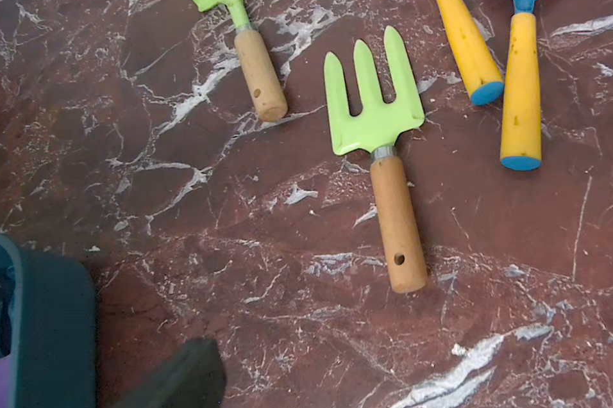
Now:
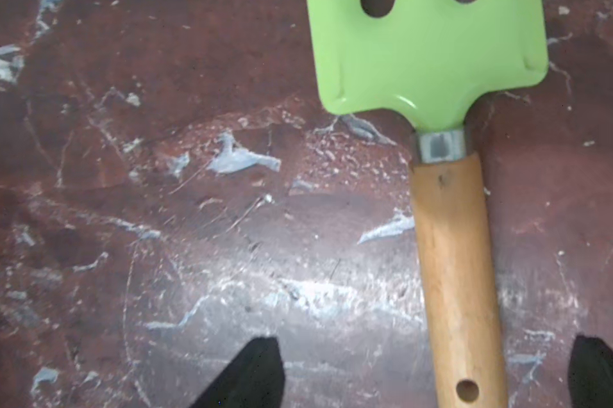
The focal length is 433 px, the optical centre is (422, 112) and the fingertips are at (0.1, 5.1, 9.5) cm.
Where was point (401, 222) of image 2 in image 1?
[373, 210]
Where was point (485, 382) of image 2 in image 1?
[407, 253]
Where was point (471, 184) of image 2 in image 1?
[395, 165]
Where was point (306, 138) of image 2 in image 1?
[329, 178]
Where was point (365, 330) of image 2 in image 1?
[359, 277]
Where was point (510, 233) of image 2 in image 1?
[426, 203]
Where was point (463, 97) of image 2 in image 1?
[390, 136]
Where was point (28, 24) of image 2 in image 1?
[217, 156]
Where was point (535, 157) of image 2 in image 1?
[431, 163]
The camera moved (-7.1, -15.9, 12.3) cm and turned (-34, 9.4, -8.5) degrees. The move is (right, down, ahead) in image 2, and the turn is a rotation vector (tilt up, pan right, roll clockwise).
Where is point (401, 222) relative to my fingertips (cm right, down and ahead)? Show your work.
Match in image 1: (373, 210)
Lens distortion: small
With the camera's turn undone = (373, 210) rotated by (34, -9.4, 8.5) degrees = (298, -73)
Disparity in y = -73 - 222 = -295 px
Pixels from centre = -73 - 112 = -185 px
Depth = (focal length * move down - pixels from centre * move ahead) / disparity = (433 * (-15.9) - (-185) * 12.3) / (-295) = (-6884.7 - (-2275.5)) / (-295) = -4609.2 / (-295) = 15.6 cm
Right of the camera: about -0.7 cm
Down from the camera: about 3.7 cm
Offset = (right, down, depth) - fingertips = (-0.7, 3.7, 15.6) - (0.1, 5.1, 9.5) = (-0.8, -1.4, 6.1) cm
Between the fingers? no
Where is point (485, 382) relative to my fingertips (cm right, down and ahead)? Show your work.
Match in image 1: (407, 253)
Lens distortion: small
With the camera's turn undone = (407, 253) rotated by (34, -9.4, 8.5) degrees = (332, -21)
Disparity in y = -21 - 382 = -403 px
Pixels from centre = -21 - 112 = -133 px
Depth = (focal length * move down - pixels from centre * move ahead) / disparity = (433 * (-15.9) - (-133) * 12.3) / (-403) = (-6884.7 - (-1635.9)) / (-403) = -5248.8 / (-403) = 13.0 cm
Right of the camera: about 1.9 cm
Down from the camera: about 7.6 cm
Offset = (right, down, depth) - fingertips = (1.9, 7.6, 13.0) - (0.1, 5.1, 9.5) = (1.8, 2.5, 3.5) cm
Between the fingers? no
